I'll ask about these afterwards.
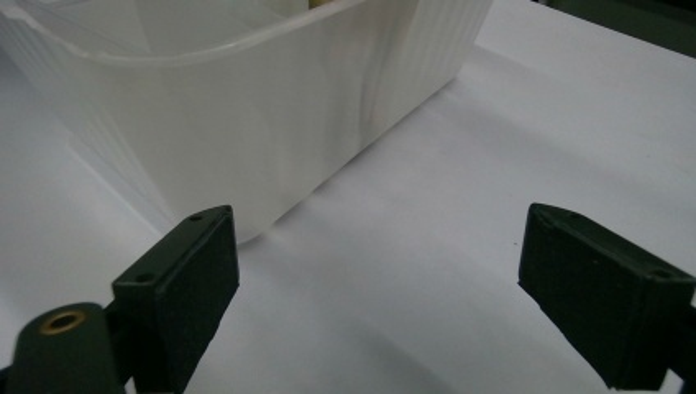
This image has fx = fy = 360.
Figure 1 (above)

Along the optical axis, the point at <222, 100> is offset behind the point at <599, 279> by 2 cm.
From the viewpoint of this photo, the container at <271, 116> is 11 cm away.
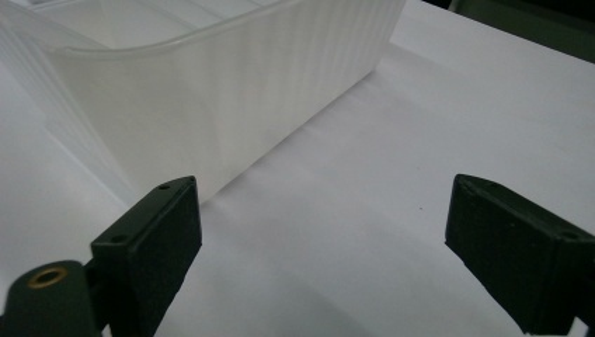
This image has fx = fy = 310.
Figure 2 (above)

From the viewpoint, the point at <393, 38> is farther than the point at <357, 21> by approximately 13 cm.
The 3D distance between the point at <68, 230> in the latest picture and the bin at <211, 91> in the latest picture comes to 10 cm.
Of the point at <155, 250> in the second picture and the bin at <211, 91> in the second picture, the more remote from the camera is the bin at <211, 91> in the second picture.
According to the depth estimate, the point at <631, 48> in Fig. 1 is 32 cm from the camera.
